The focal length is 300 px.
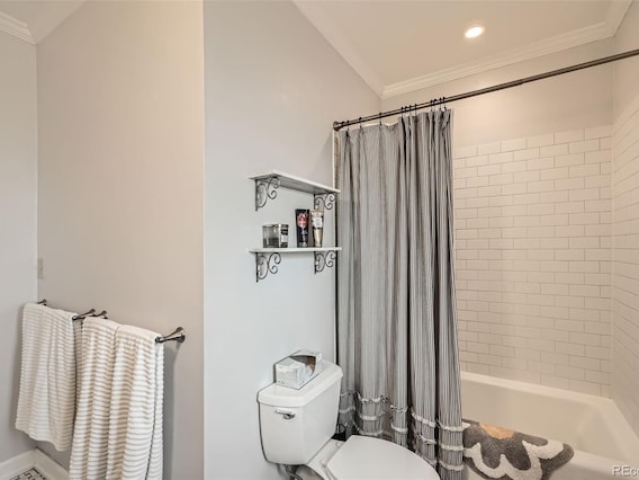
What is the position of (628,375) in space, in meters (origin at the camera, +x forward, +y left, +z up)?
(1.56, -1.65, -0.72)

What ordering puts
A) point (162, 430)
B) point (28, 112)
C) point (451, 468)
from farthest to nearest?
1. point (28, 112)
2. point (451, 468)
3. point (162, 430)

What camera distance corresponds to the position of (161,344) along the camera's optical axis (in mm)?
1088

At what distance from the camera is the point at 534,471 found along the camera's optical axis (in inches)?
51.7

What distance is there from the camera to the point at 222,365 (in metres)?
1.11

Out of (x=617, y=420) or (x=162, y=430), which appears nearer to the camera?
(x=162, y=430)

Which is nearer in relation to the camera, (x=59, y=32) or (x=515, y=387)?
(x=59, y=32)

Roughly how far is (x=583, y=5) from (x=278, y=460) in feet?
9.10

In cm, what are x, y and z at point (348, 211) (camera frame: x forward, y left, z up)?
(179, -17, 17)

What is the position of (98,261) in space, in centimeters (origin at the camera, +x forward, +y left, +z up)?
(142, 103, -10)

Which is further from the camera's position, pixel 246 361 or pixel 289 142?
pixel 289 142

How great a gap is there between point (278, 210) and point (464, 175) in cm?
160

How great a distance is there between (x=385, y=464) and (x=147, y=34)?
82.4 inches

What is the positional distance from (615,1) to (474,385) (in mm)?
2425

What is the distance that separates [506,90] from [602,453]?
88.5 inches

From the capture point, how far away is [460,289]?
2.27 metres

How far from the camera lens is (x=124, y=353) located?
3.76ft

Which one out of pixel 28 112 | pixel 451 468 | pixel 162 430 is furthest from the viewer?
pixel 28 112

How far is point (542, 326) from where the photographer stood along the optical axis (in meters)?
2.00

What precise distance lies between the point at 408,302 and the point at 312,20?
5.28 feet

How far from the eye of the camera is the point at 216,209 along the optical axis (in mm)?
1099

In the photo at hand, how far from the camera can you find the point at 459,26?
5.75 ft

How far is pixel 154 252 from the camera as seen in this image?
1.20 meters
